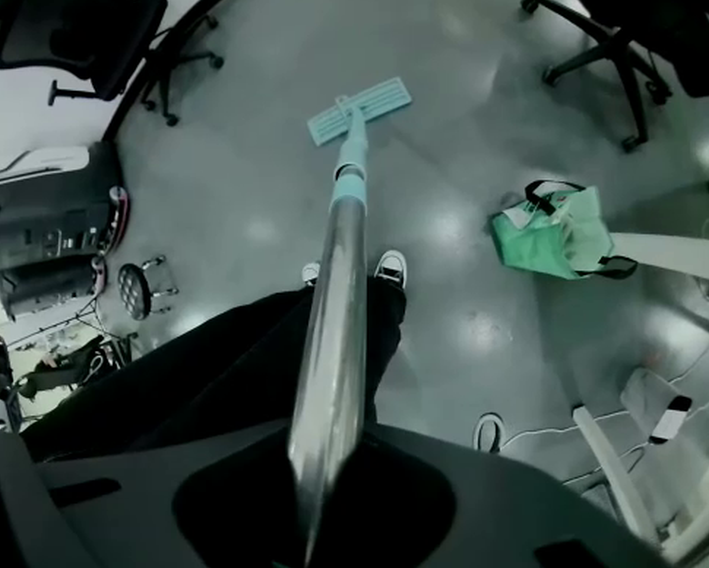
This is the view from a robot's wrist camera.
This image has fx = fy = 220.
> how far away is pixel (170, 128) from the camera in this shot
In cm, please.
Depth: 88.1 cm.
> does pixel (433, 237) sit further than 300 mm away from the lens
Yes.
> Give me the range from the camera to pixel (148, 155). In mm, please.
Roughly 952 mm.
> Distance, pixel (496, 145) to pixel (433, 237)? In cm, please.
roughly 38.5 cm
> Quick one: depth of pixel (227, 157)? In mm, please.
I'd estimate 845 mm.
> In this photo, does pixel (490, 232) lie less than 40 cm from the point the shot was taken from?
No.
